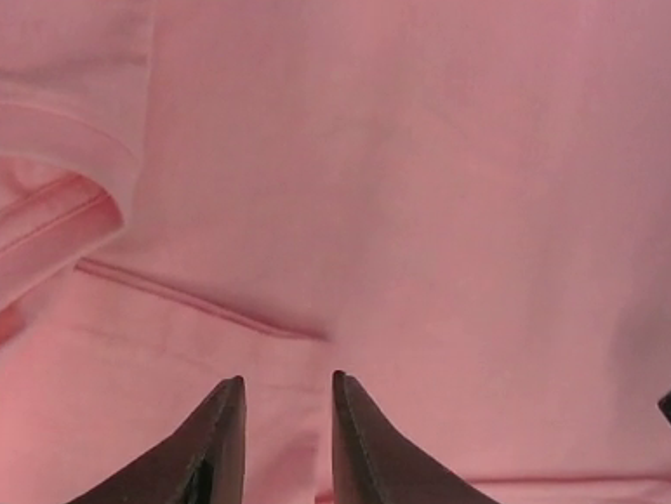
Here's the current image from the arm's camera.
Operator: please estimate depth for the spot at (44, 131)
Robot: approx. 0.179 metres
Operator: please estimate depth for the spot at (645, 178)
Robot: approx. 0.299 metres
Operator: please estimate depth for the spot at (362, 153)
Robot: approx. 0.245 metres
Operator: please estimate depth for the spot at (193, 65)
Robot: approx. 0.217 metres
Operator: please estimate depth for the spot at (155, 266)
Robot: approx. 0.222 metres
Operator: please estimate depth for the spot at (268, 7)
Robot: approx. 0.224 metres
